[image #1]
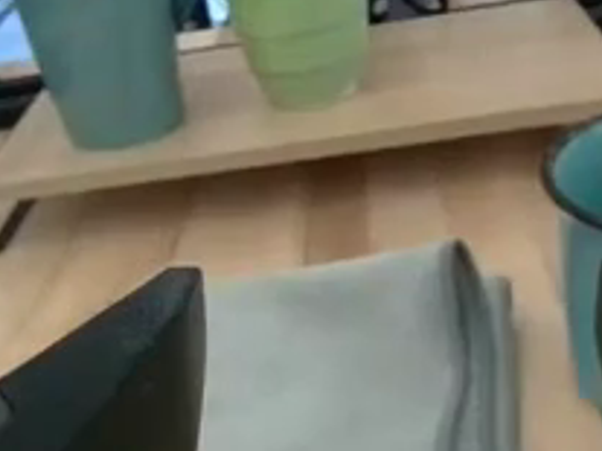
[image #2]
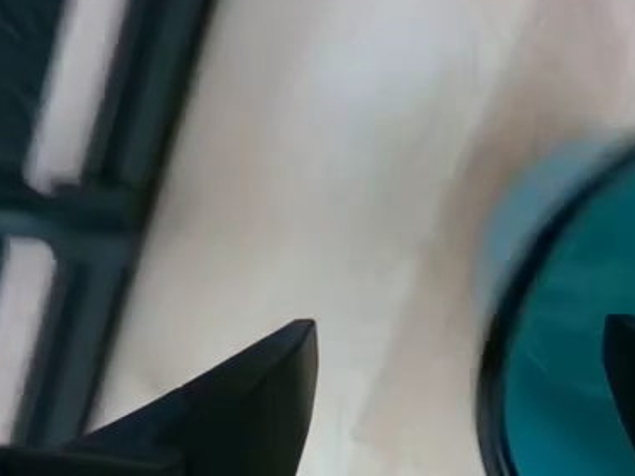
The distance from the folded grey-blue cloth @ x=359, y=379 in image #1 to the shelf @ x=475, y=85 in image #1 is 0.250 metres.
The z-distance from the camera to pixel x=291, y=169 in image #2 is 0.196 metres.
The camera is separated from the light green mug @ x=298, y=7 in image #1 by 0.546 metres.
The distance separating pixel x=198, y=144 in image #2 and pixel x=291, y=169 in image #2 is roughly 0.034 metres.
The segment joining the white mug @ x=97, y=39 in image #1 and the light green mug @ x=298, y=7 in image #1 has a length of 0.119 metres.
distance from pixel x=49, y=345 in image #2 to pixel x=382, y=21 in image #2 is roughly 0.161 metres
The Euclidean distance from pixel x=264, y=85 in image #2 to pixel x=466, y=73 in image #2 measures 0.069 metres.
